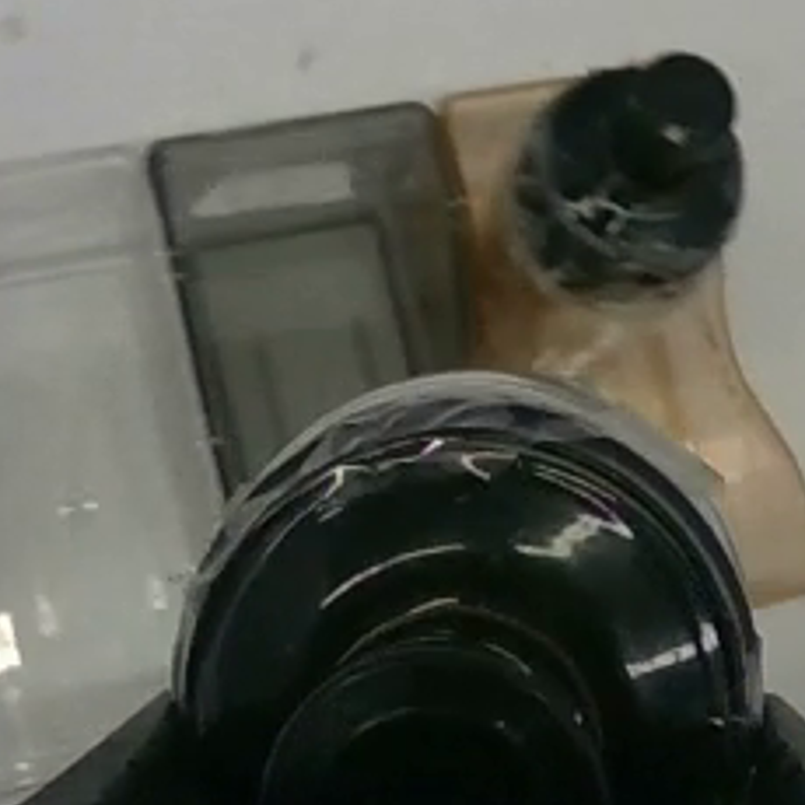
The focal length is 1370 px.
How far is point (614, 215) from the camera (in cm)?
33.8
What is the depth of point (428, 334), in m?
0.434
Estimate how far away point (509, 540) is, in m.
0.125
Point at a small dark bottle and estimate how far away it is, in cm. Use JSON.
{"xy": [467, 656], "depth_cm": 11.2}
